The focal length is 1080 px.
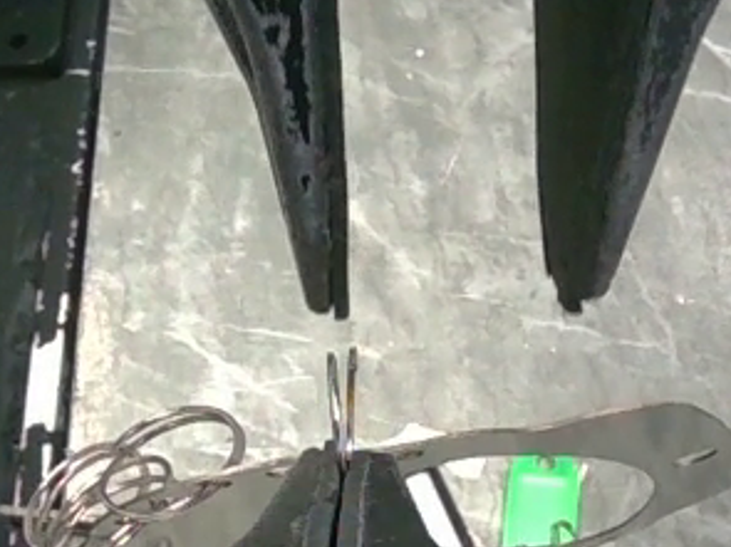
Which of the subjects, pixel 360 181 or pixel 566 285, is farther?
pixel 360 181

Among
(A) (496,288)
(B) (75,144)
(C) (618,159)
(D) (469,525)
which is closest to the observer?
(C) (618,159)

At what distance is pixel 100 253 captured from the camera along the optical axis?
375 mm

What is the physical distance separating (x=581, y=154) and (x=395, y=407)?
9.24 inches

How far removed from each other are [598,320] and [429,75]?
0.111 m

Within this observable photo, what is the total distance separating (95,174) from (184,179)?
0.032m

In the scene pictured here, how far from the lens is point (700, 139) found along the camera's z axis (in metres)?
0.388

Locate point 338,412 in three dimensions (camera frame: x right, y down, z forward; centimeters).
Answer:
(-0.9, 4.5, 34.5)

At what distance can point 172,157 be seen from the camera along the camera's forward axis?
1.280 ft

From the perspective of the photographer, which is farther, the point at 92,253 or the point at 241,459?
the point at 92,253

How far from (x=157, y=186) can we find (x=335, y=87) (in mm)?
282

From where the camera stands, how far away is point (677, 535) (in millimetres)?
332

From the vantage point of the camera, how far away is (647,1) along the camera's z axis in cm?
10.7

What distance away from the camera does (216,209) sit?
15.03 inches

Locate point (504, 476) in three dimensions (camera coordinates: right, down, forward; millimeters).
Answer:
(45, 65, 341)

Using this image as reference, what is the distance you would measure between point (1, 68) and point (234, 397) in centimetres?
15.2

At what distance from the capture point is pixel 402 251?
0.373 m

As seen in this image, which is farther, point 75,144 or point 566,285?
point 75,144

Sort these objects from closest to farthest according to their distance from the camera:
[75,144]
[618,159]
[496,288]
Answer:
[618,159], [496,288], [75,144]

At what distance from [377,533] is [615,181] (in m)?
0.047

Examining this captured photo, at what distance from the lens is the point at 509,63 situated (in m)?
0.402

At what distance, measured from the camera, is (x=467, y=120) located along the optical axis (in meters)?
0.394

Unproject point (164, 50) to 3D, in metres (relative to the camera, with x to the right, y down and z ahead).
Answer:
(-0.074, -0.082, 0.408)
